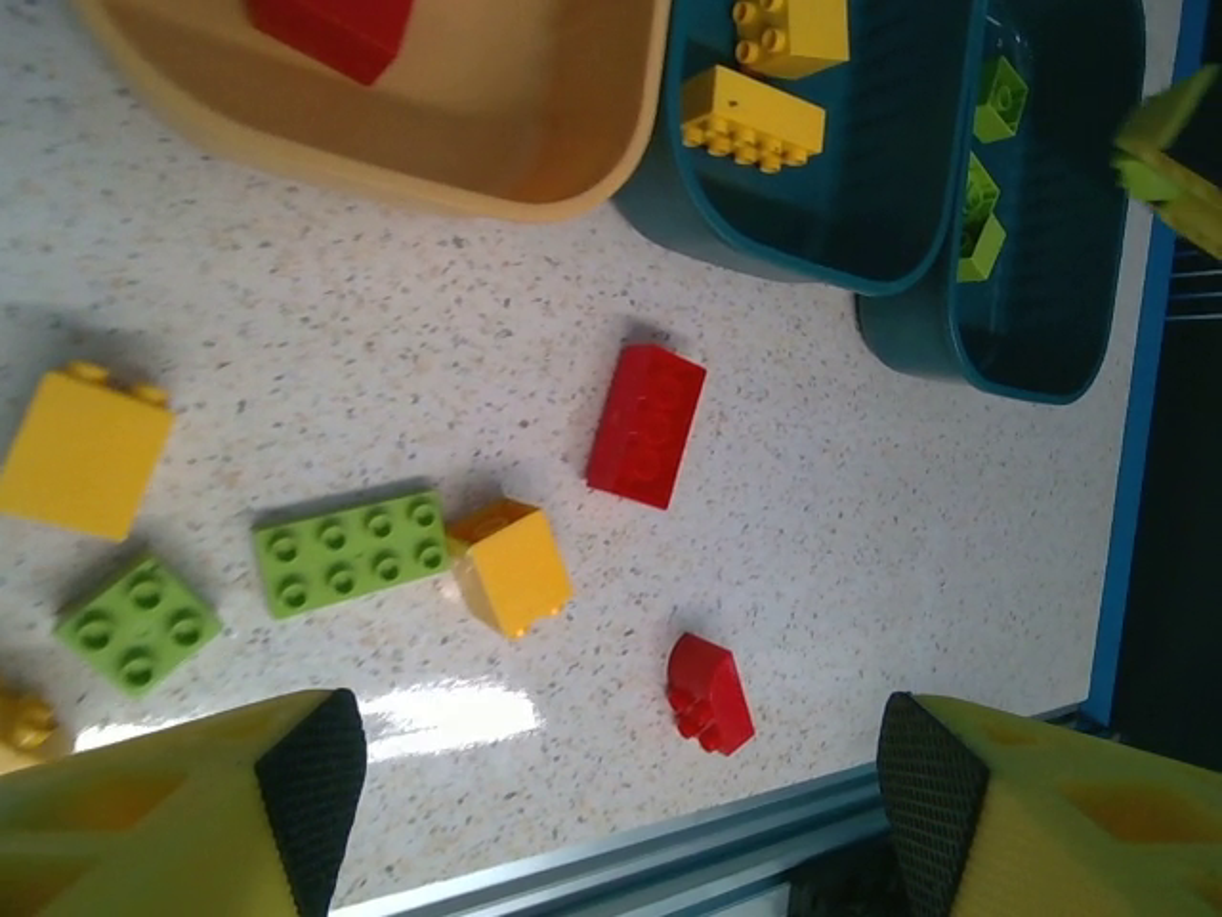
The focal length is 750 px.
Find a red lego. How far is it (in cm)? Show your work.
Pixel: (655, 386)
Edges: (625, 496), (666, 351)
Apparent span = sqrt((666 - 625)^2 + (496 - 351)^2) = 151 px
Real span ≈ 6.2 cm
Depth = focal length * real span / apparent span = 750 * 6.2 / 151 = 30.8 cm
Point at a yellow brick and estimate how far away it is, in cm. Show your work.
Pixel: (90, 438)
Edges: (55, 525), (111, 389)
Apparent span = sqrt((111 - 55)^2 + (525 - 389)^2) = 147 px
Real span ≈ 3.8 cm
Depth = focal length * real span / apparent span = 750 * 3.8 / 147 = 19.4 cm
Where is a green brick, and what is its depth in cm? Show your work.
Pixel: (329, 558)
Edges: (262, 574), (443, 535)
Apparent span = sqrt((443 - 262)^2 + (574 - 535)^2) = 185 px
Real span ≈ 6.2 cm
Depth = focal length * real span / apparent span = 750 * 6.2 / 185 = 25.1 cm
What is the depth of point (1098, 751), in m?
0.073
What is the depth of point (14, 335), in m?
0.209
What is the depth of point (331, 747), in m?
0.083
